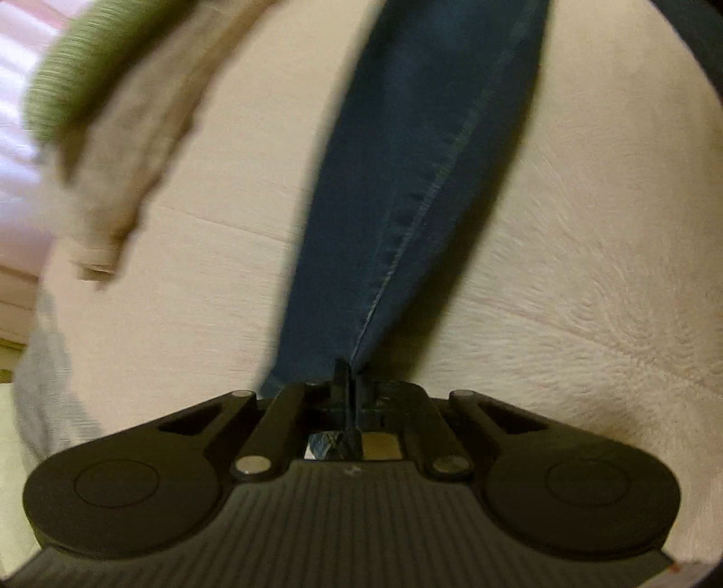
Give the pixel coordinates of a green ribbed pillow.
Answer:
(91, 68)

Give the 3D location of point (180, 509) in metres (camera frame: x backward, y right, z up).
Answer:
(-0.048, -0.033, -0.039)

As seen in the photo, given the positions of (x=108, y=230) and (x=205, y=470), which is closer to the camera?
(x=205, y=470)

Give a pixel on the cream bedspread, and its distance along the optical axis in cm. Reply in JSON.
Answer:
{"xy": [588, 272], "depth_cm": 14.6}

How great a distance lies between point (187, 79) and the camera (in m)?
0.356

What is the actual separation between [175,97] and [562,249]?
19.35 inches

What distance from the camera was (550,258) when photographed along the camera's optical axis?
0.514ft

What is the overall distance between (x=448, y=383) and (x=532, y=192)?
11.7 centimetres

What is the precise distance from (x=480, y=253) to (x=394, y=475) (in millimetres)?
140

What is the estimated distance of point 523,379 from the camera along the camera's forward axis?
0.501 ft

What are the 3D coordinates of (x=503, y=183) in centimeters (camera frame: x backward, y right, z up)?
(-17.1, 8.4, 6.8)

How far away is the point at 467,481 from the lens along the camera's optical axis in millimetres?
62

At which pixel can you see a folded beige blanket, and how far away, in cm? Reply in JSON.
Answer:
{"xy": [136, 149], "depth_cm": 35.1}

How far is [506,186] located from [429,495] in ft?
0.559

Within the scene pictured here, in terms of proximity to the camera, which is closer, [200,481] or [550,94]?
[200,481]

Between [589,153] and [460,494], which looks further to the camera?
[589,153]

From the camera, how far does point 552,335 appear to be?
0.491 ft

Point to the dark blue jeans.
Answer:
[407,190]

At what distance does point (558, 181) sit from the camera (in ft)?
0.526

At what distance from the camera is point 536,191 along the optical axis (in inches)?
6.49

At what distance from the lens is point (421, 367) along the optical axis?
0.177 m
